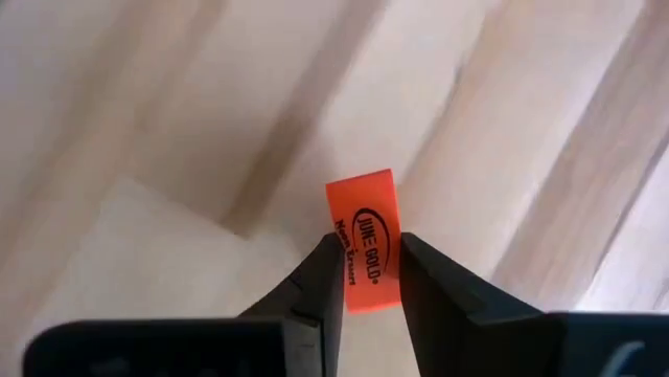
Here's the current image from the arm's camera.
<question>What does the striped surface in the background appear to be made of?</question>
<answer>Wood or a wood-look material</answer>
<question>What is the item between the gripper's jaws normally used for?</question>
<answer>It is normally used for rubbing out pencil marks.</answer>
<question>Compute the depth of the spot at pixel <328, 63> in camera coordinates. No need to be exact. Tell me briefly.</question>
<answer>Around 11 centimetres.</answer>
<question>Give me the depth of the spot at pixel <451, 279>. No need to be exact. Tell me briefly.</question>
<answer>7 centimetres from the camera.</answer>
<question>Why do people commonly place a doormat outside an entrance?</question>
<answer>A doormat allows people to wipe dirt and moisture from their shoes before they enter.</answer>
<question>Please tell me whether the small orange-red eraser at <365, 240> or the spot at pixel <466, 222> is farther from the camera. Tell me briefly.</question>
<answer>My answer is the spot at pixel <466, 222>.</answer>
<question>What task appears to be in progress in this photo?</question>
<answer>The gripper appears to be picking up or placing a small object.</answer>
